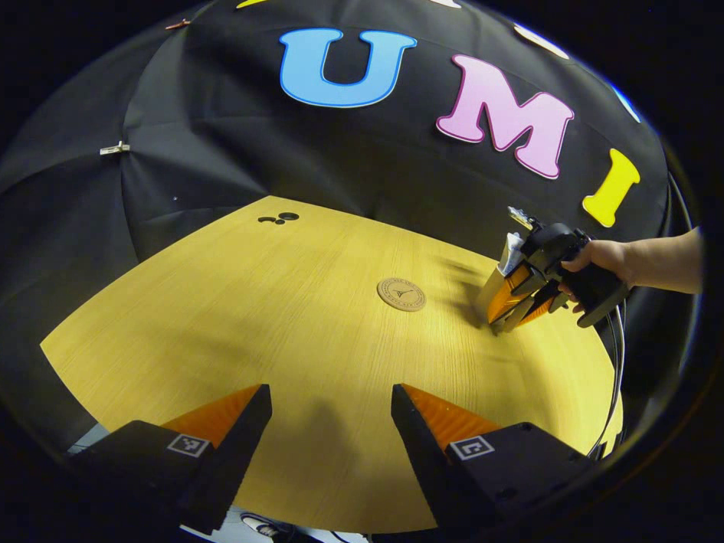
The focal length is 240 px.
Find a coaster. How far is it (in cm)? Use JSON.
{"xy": [401, 294], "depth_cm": 40.8}
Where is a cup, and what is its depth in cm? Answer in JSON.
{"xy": [493, 282], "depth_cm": 35.4}
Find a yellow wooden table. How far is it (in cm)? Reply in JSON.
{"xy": [274, 329], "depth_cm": 29.6}
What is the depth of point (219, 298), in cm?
32.1
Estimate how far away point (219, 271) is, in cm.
37.3
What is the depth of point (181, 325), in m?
0.264
